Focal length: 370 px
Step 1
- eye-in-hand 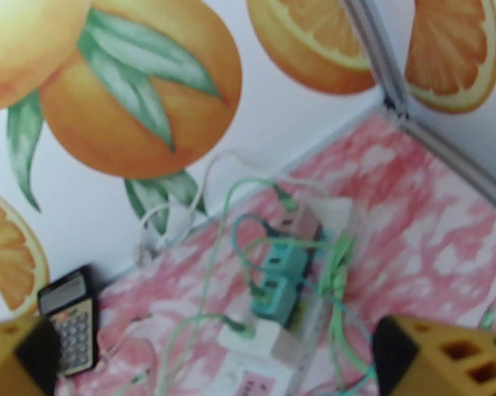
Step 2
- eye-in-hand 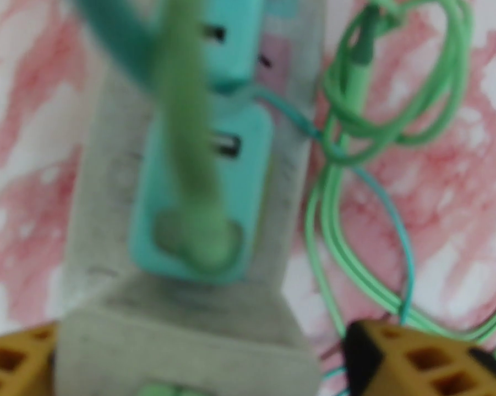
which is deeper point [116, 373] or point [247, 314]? Point [247, 314].
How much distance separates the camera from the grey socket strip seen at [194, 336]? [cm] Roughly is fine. Approximately 6 cm.
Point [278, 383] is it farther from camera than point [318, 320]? No.
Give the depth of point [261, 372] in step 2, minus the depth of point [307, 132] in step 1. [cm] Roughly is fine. -48 cm.
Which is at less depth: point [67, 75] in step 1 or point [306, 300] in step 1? Point [306, 300] in step 1.
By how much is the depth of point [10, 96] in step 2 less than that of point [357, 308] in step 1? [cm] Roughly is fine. 19 cm.
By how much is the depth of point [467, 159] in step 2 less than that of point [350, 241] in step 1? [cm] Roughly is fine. 17 cm.
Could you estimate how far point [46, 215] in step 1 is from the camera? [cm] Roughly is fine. Approximately 50 cm.
